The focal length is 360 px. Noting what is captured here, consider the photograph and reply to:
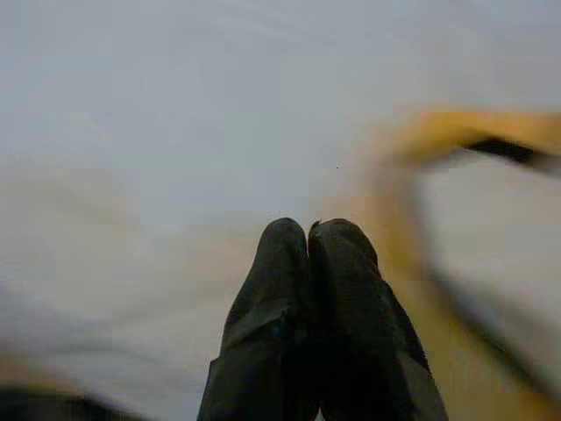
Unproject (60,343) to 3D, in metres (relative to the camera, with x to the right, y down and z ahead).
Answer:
(-0.085, 0.052, 0.137)

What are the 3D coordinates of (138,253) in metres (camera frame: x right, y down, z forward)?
(-0.054, 0.017, 0.134)

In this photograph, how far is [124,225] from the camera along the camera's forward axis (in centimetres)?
13.7

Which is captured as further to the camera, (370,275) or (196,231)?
(196,231)

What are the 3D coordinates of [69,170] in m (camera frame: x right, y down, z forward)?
(-0.087, -0.015, 0.146)

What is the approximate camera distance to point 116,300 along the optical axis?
131mm

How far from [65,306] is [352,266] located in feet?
0.386

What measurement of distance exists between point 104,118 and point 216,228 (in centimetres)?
7.2

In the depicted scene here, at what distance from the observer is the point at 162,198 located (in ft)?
0.457

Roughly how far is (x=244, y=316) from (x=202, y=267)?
0.222ft

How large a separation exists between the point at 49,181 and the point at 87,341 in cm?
6.6

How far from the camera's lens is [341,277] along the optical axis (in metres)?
0.069

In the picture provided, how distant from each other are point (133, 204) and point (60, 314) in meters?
0.049

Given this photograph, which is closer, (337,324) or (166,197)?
(337,324)

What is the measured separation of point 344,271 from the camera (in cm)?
7.0

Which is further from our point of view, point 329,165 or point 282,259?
point 329,165

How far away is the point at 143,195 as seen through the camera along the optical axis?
14.0 cm

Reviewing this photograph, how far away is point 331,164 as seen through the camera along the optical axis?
136mm

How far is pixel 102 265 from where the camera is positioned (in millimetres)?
134

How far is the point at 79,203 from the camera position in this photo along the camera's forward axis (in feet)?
0.464
